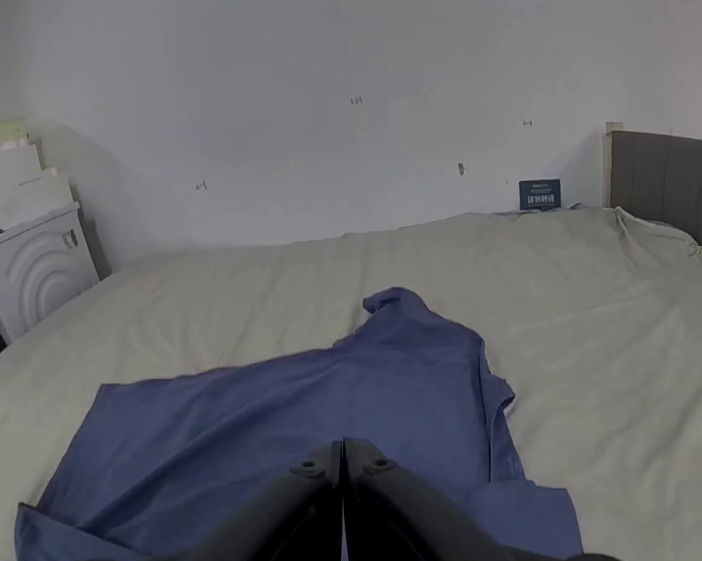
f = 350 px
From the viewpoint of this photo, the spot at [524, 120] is 1.088m away.
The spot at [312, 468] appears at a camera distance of 0.084m.
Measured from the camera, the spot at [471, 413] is 0.375m away.
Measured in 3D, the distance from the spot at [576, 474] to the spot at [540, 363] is 0.187m.
